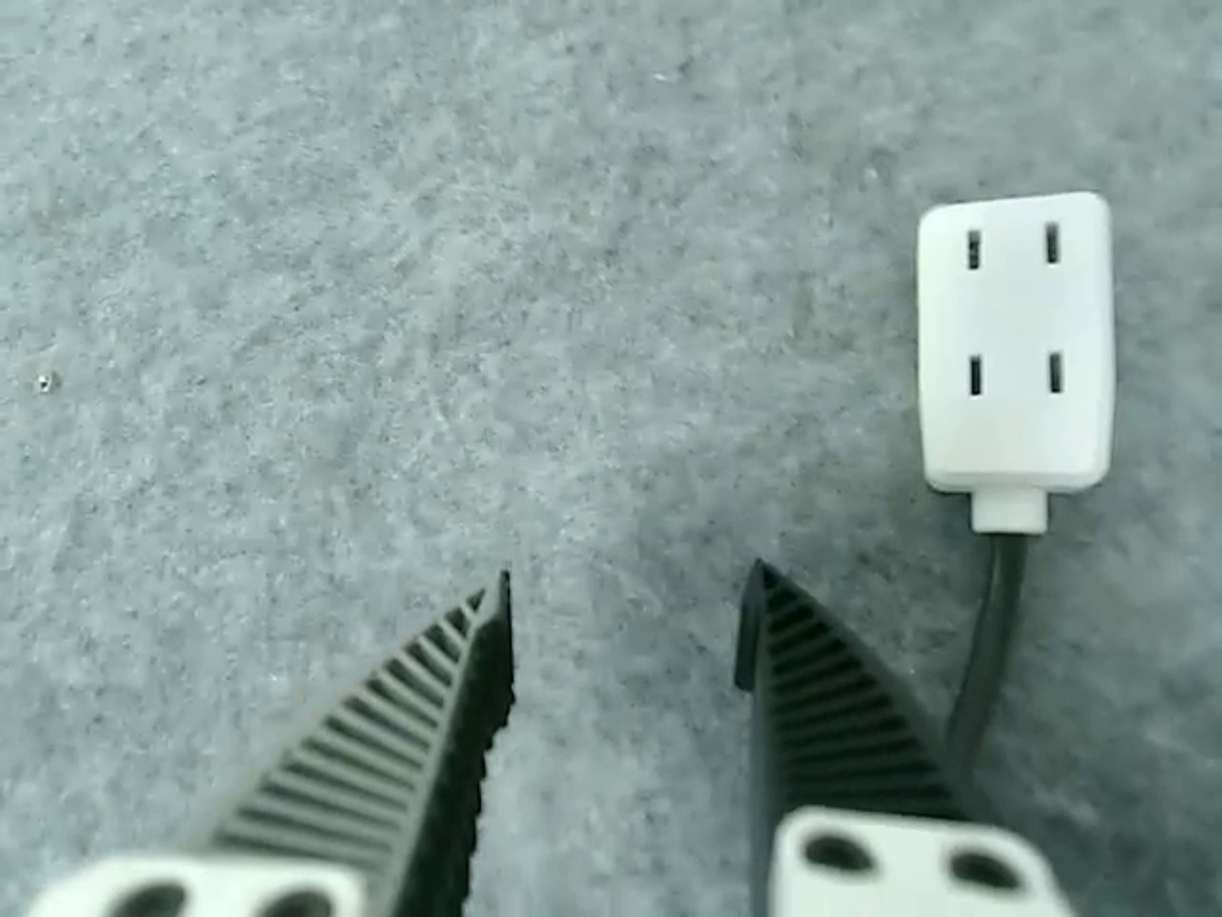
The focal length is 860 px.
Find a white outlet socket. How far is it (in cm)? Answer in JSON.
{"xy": [1012, 342], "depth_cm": 14.3}
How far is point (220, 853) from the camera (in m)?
0.08
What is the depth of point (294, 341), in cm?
20.9
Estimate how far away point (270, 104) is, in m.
0.24
